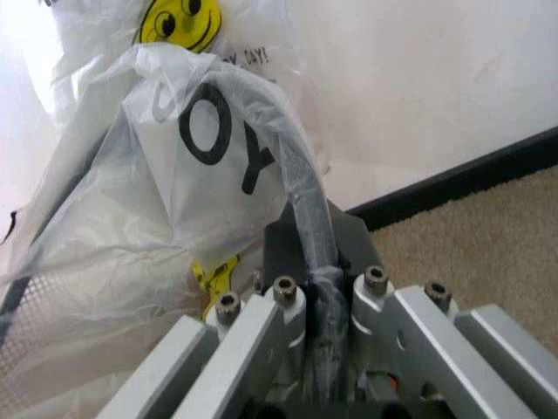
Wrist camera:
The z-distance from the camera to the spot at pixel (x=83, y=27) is 11.7in.
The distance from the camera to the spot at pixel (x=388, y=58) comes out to 14.4in.
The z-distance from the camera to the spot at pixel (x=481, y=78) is 14.6in.
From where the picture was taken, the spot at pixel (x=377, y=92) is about 15.3in away.
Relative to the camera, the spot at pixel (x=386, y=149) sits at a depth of 17.1in.
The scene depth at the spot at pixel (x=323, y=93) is 15.5in.
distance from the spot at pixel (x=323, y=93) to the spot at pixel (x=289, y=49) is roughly 5.5in
